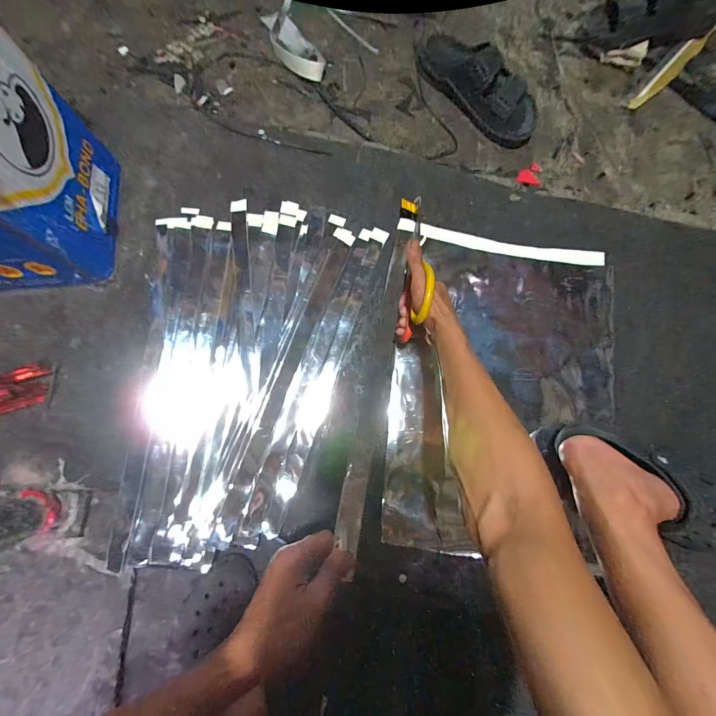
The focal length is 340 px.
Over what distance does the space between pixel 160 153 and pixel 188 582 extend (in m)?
0.699

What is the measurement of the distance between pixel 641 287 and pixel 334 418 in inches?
22.18

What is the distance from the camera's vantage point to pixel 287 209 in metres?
0.586

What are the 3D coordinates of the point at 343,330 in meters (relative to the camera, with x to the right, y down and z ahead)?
(-0.025, -0.046, 0.566)

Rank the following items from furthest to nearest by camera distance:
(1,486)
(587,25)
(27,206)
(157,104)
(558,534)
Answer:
(587,25) > (157,104) > (1,486) > (27,206) > (558,534)

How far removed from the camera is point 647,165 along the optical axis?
2.149 feet

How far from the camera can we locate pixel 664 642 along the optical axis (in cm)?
34.1

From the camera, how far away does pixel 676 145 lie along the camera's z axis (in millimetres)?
658

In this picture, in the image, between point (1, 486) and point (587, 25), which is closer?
point (1, 486)

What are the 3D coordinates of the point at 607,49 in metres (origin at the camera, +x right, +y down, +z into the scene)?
(0.514, -0.635, 0.704)

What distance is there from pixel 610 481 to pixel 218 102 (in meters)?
0.888

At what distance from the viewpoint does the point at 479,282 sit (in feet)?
1.913

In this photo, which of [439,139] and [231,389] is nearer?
[231,389]

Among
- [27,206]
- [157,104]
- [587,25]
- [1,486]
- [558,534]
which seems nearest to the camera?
[558,534]

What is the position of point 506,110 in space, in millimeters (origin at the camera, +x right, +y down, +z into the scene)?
(281, -467, 646)

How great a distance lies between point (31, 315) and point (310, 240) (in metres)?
0.463

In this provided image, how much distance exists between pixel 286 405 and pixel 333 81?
634mm

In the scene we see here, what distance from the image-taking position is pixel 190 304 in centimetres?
54.9

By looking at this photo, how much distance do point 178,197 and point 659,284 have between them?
833 mm

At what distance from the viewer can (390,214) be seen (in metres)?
0.596

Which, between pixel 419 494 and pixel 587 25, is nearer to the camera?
pixel 419 494

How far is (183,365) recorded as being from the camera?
1.748 feet

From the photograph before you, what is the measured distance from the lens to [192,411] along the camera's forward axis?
51.6 centimetres
